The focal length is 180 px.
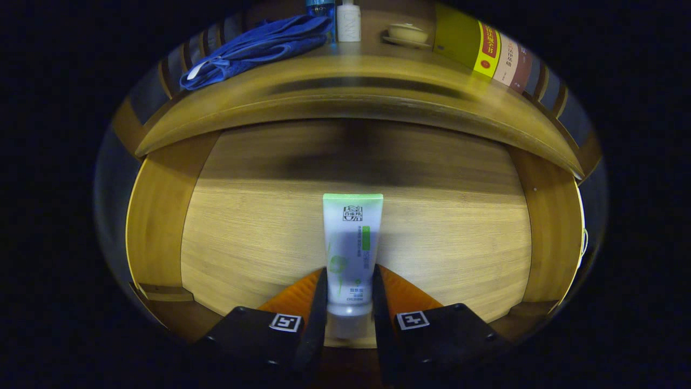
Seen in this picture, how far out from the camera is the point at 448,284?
119 millimetres

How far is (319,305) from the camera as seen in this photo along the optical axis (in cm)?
8.5

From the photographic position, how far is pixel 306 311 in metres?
0.077

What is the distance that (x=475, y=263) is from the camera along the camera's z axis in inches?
4.92

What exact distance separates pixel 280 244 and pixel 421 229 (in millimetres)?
120

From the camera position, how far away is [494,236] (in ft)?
0.439

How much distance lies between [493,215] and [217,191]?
0.307 m

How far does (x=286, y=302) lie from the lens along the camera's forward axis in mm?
83

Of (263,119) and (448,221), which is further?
(448,221)

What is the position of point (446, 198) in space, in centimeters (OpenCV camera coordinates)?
(9.0, -0.4, 15.0)

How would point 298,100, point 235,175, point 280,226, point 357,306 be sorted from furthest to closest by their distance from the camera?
1. point 235,175
2. point 280,226
3. point 357,306
4. point 298,100

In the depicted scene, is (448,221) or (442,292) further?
(448,221)

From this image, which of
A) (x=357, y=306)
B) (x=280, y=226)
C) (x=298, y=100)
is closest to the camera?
(x=298, y=100)

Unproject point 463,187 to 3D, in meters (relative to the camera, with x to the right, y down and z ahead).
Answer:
(0.115, -0.016, 0.153)

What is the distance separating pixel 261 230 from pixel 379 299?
119mm

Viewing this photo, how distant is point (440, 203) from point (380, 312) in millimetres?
118

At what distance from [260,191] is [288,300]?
0.392 feet

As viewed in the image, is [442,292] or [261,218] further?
[261,218]

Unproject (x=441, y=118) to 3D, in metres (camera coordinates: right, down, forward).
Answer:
(0.051, -0.053, 0.078)

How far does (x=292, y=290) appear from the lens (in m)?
0.098

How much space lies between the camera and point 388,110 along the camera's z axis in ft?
0.262

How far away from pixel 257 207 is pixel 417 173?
0.159m

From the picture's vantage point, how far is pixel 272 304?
0.256 ft
